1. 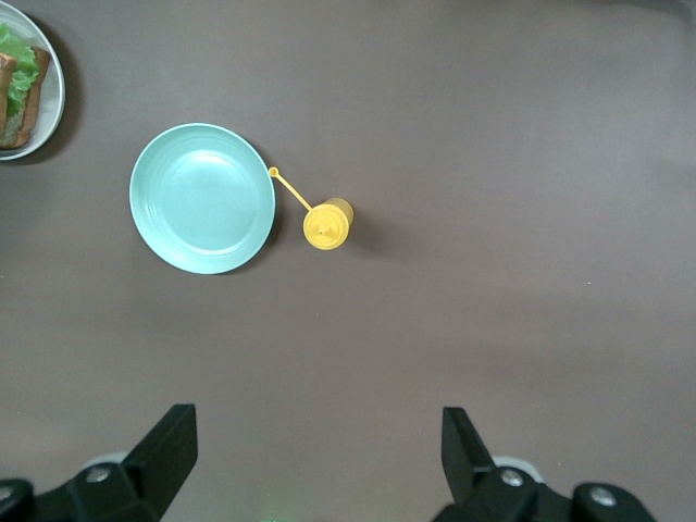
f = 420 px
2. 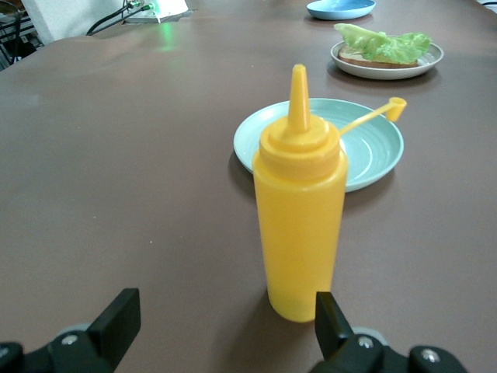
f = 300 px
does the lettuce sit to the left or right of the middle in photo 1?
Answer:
left
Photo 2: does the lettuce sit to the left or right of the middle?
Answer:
right
